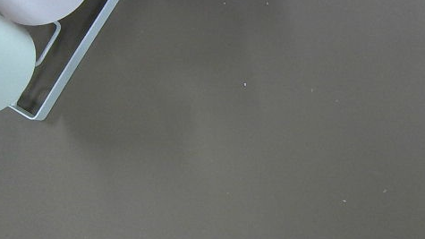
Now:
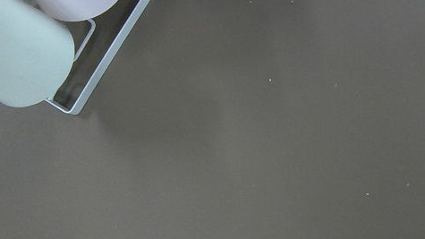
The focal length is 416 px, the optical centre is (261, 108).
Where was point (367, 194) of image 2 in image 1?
[344, 201]
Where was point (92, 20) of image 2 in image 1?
[57, 22]
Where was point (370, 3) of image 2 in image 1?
[347, 5]
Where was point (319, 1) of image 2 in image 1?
[295, 3]
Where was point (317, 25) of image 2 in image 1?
[293, 28]
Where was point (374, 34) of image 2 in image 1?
[351, 37]
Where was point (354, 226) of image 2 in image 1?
[331, 234]
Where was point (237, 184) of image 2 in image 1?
[211, 192]
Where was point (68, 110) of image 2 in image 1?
[33, 116]
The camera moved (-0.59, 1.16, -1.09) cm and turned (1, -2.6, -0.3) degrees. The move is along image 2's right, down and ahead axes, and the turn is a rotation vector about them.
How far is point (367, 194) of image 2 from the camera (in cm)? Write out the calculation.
Match in image 1: (344, 201)
Lens distortion: small
With the camera's turn undone = (344, 201) rotated by (-1, 2.6, 0.3) degrees = (364, 210)
Shift in y = 210 - 194 = 16 px
Pixels from centre = 210 - 108 = 102 px
Depth = (focal length * move down - pixels from centre * move ahead) / shift = (416 * 1.16 - 102 * (-1.09)) / 16 = (482.56 - (-111.18)) / 16 = 593.74 / 16 = 37.1 cm
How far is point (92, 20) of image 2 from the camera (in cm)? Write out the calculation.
Match in image 1: (57, 22)
Lens distortion: small
With the camera's turn undone = (57, 22) rotated by (-1, 2.6, 0.3) degrees = (81, 30)
Shift in x = 81 - 92 = -11 px
Pixels from centre = 81 - 261 = -180 px
Depth = (focal length * move right - pixels from centre * move ahead) / shift = (416 * (-0.59) - (-180) * (-1.09)) / (-11) = (-245.44 - 196.2) / (-11) = -441.64 / (-11) = 40.1 cm
